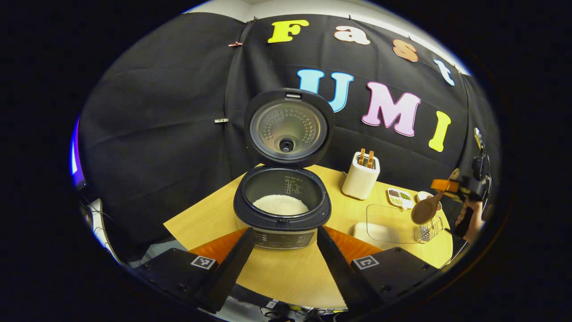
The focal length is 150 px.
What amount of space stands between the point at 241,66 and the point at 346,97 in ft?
2.564

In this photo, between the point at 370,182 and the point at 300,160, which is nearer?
the point at 300,160

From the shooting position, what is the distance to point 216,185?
99.9 cm

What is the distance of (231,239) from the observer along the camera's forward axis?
0.371 feet

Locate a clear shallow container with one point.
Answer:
(386, 223)

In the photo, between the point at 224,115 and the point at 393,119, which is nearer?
the point at 393,119

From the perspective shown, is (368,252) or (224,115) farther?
(224,115)

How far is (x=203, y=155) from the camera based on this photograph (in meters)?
0.843

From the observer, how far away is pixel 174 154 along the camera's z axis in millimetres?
645

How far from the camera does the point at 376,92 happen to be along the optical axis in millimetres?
630

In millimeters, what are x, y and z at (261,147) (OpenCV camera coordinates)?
(-72, -54, 408)

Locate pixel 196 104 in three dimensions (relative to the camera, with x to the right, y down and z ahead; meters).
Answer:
(-0.556, -0.418, 0.684)

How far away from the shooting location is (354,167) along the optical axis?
51.5cm

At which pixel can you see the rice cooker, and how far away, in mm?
[282,210], 394 mm

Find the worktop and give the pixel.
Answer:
[286, 277]

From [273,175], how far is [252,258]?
0.280 metres

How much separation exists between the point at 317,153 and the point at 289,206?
0.199 metres

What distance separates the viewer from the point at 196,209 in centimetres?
40.6

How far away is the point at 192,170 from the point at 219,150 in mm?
261

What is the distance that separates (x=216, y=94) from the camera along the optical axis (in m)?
0.792
